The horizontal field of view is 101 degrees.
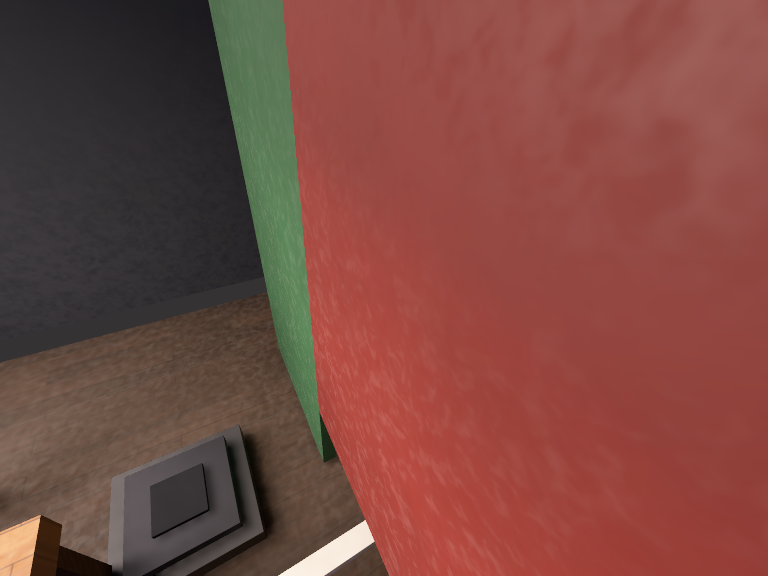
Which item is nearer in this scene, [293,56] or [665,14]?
[665,14]

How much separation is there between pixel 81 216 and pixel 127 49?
113.6 cm

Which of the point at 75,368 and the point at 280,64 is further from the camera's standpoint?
the point at 75,368

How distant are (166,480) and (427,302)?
1963mm

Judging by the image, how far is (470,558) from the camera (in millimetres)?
515

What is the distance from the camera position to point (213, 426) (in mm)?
2098

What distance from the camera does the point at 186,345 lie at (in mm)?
2553

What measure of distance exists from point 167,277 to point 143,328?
1.505ft

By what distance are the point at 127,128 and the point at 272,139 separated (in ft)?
6.021

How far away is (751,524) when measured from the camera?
7.16 inches

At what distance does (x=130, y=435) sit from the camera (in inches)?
79.21

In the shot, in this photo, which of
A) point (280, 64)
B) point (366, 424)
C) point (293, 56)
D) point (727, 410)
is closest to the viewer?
point (727, 410)

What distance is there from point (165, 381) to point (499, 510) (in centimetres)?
259.7

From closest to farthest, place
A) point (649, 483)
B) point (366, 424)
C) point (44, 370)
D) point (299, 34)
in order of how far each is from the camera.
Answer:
point (649, 483) < point (299, 34) < point (366, 424) < point (44, 370)

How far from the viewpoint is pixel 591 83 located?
193 mm

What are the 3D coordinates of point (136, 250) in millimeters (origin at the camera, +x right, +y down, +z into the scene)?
(-1950, -296, 2517)

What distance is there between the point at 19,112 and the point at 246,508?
2.514 meters

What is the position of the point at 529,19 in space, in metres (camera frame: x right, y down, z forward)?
(0.098, -0.180, 0.214)

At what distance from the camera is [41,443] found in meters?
1.934

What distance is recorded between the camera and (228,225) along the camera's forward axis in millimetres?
2755

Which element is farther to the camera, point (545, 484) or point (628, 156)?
point (545, 484)

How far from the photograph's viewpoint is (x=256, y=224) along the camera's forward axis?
176.1 centimetres

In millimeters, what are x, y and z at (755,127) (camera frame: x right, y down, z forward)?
(166, -72, 142)
